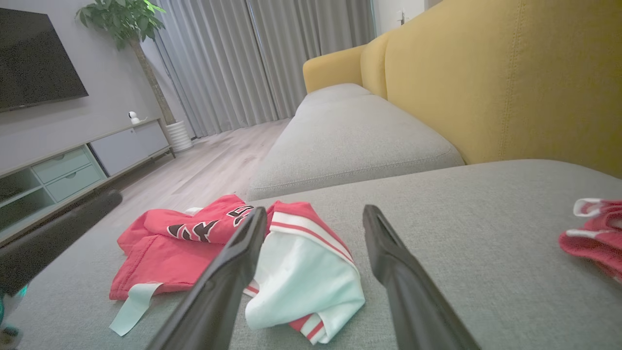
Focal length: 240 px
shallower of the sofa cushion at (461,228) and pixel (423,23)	the sofa cushion at (461,228)
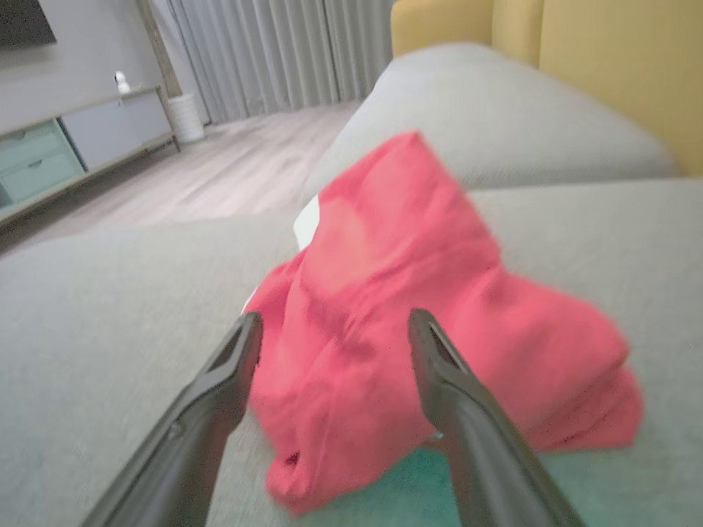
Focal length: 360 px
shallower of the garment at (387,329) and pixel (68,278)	the garment at (387,329)
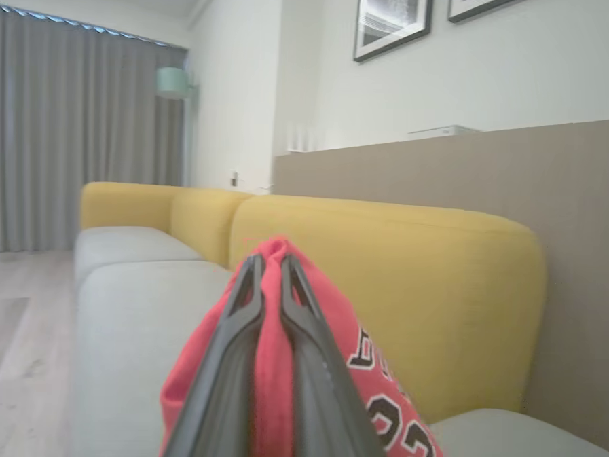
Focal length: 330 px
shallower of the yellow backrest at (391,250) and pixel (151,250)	the yellow backrest at (391,250)
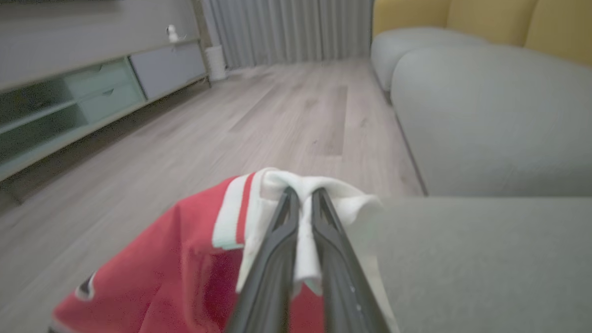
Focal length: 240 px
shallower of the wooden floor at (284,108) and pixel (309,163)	pixel (309,163)
